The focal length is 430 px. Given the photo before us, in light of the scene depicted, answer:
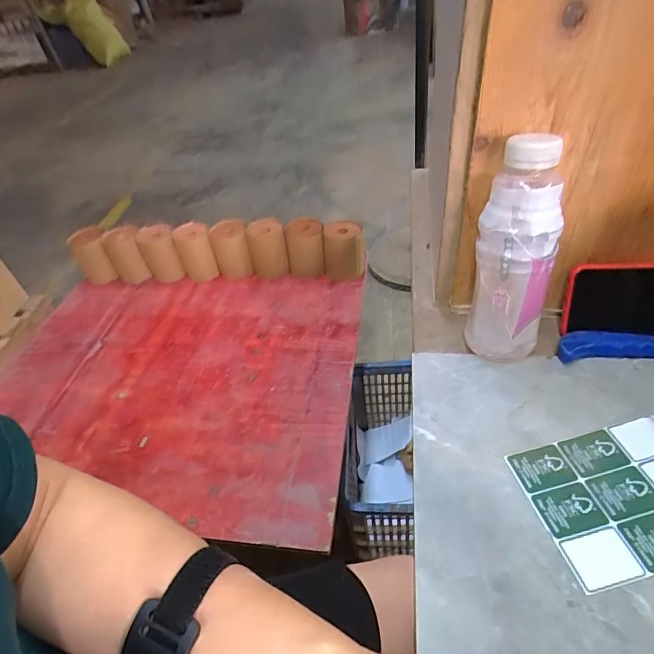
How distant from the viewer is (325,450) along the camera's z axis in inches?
25.94

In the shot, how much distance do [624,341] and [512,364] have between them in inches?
4.33

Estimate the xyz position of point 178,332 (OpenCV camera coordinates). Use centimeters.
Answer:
(-30.1, 1.1, 88.1)

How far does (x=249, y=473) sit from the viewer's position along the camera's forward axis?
64.1 centimetres

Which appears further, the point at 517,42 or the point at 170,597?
the point at 517,42

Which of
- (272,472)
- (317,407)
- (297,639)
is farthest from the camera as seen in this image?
(317,407)

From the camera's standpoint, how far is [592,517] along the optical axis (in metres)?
0.311

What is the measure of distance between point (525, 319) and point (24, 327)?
1.743 meters

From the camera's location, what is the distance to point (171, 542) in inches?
10.11

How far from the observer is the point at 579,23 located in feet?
0.990

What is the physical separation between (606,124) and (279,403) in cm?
57.5

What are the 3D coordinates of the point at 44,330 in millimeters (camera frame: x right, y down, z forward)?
(-618, 8, 948)

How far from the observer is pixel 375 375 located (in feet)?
3.354

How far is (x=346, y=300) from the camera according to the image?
898mm

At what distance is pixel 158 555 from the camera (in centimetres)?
24.8

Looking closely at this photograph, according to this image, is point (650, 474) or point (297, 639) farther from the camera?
point (650, 474)

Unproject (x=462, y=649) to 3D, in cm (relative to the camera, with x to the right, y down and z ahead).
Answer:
(8.2, 19.4, 26.1)

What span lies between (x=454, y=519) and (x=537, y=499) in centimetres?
6.5

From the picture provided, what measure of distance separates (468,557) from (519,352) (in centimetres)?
19.9

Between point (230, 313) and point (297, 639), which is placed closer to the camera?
point (297, 639)

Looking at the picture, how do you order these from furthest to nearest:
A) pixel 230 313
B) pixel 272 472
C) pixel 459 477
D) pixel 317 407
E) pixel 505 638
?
pixel 230 313, pixel 317 407, pixel 272 472, pixel 459 477, pixel 505 638

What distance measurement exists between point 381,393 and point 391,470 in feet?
0.612

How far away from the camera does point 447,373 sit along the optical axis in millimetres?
418
